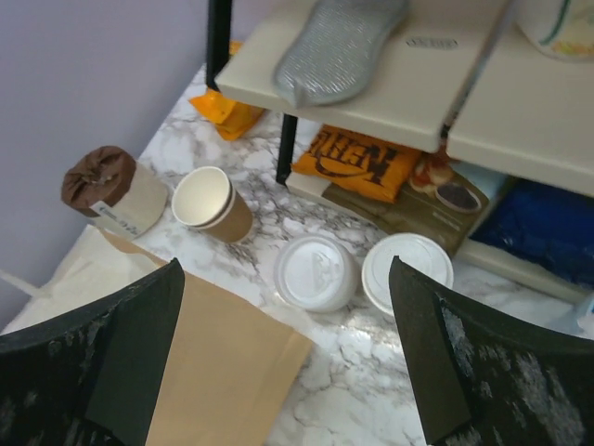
How should the gripper move sideways to get away from the separate white lid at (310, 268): to the left or to the right?
1. right 2. left
Answer: 2
In this image, should the gripper shift left or right to narrow the gap between itself and the paper cup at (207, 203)?
1. right 2. left
Answer: 2
